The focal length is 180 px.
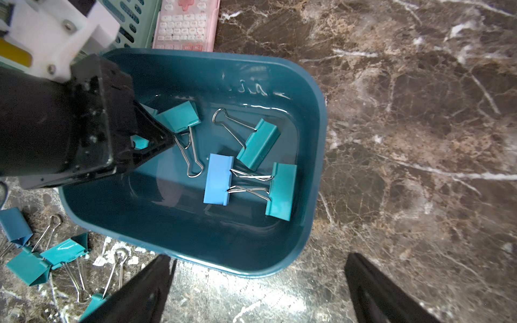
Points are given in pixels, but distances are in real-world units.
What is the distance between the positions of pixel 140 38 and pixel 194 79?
120 mm

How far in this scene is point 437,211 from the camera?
0.175m

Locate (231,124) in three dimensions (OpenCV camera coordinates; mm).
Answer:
(-29, -43, 219)

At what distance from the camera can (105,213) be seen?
19.1 cm

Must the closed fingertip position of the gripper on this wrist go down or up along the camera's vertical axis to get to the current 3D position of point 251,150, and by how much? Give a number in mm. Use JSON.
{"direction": "up", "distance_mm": 63}

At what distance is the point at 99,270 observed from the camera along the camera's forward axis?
0.235m

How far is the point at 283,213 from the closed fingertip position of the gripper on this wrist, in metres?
0.084

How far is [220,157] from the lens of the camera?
199 millimetres

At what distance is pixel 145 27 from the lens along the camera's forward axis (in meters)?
0.242

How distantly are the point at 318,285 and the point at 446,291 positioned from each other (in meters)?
0.114

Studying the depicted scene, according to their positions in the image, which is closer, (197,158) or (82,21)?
(82,21)

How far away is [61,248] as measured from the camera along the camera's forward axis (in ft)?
0.753

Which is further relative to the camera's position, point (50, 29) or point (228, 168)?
point (228, 168)

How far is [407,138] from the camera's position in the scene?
0.607 ft

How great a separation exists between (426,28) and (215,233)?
300 millimetres

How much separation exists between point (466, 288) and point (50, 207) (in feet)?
1.630

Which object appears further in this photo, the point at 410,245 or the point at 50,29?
the point at 410,245

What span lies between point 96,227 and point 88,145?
9.0 cm

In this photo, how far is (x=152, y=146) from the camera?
0.166 meters

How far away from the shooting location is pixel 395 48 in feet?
0.639

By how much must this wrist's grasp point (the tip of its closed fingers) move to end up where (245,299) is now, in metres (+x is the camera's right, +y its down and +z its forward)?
(-0.013, 0.091, 0.104)

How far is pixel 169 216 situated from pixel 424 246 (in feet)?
0.874

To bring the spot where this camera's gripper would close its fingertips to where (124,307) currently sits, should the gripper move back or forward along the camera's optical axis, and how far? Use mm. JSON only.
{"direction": "back", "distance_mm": 32}

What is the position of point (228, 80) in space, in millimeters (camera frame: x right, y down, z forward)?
(-28, -77, 184)

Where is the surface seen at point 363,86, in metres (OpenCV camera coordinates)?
(0.116, -0.076, 0.197)
